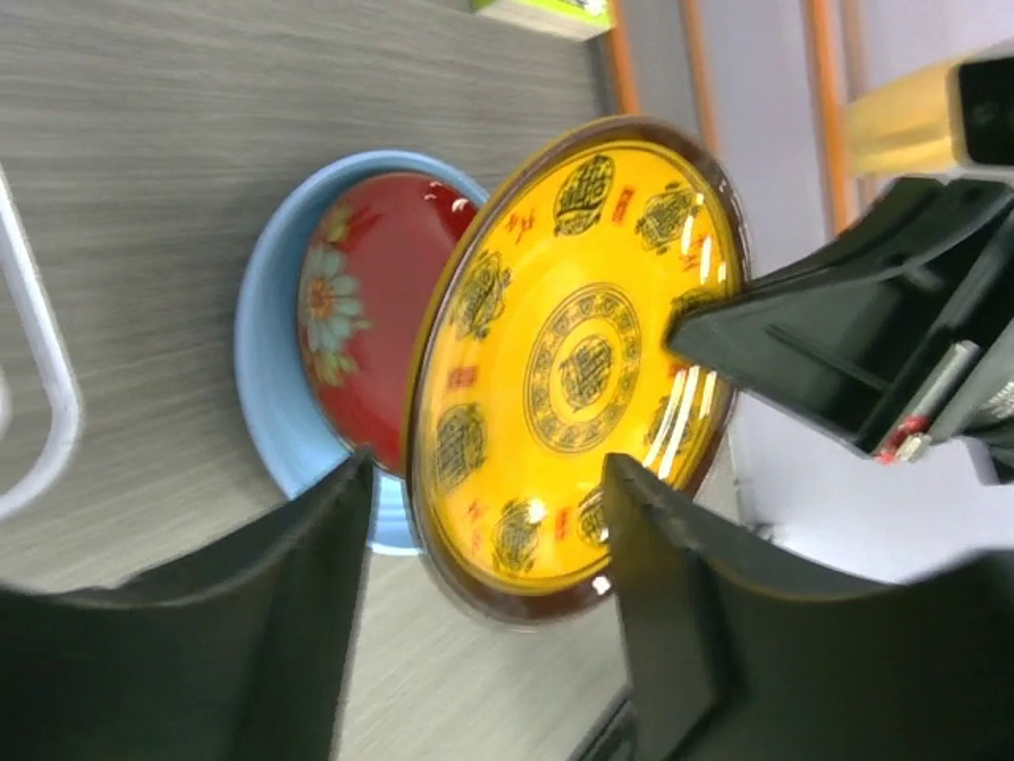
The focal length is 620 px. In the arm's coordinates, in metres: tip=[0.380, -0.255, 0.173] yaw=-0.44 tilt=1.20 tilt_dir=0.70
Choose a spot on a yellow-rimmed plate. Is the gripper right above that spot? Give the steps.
Yellow-rimmed plate: pixel (547, 373)
Spot straight below the gripper: (444, 460)
Offset right in the image ≈ 0.035 m
Offset up in the image ≈ 0.026 m
Image right, in the arm's axes = (cos(yaw), sin(yaw)) = (cos(-0.44), sin(-0.44)) = (0.905, -0.426)
Image up, in the arm's axes = (-sin(yaw), cos(yaw)) = (0.426, 0.905)
Move = offset right × image right + offset up × image up = 0.035 × (0.905, -0.426) + 0.026 × (0.426, 0.905) = (0.043, 0.009) m
Goal = tip + move = (0.380, -0.255) + (0.043, 0.009) = (0.423, -0.246) m
Length of the move = √(0.043² + 0.009²) = 0.044 m
Lined up (within 0.02 m)? 0.044 ≥ 0.02, so no
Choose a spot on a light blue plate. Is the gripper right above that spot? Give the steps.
Light blue plate: pixel (297, 444)
Spot straight below the gripper: (444, 460)
Offset right in the image ≈ 0.028 m (measured parallel to the ground, though from here the point appears left of the landing spot)
Offset up in the image ≈ 0.008 m
Image right, in the arm's axes = (cos(yaw), sin(yaw)) = (cos(-0.44), sin(-0.44)) = (0.905, -0.426)
Image up, in the arm's axes = (-sin(yaw), cos(yaw)) = (0.426, 0.905)
Move = offset right × image right + offset up × image up = 0.028 × (0.905, -0.426) + 0.008 × (0.426, 0.905) = (0.029, -0.005) m
Goal = tip + move = (0.380, -0.255) + (0.029, -0.005) = (0.409, -0.260) m
Length of the move = √(0.029² + (-0.005)²) = 0.029 m
Lined up (within 0.02 m)? 0.029 ≥ 0.02, so no
